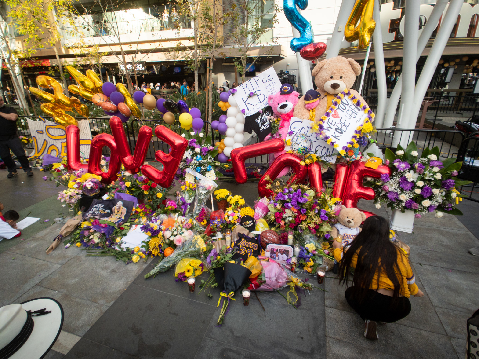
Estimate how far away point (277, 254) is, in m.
3.117
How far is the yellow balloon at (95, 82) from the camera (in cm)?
391.2
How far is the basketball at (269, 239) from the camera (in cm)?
329.1
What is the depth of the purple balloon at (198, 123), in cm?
414.5
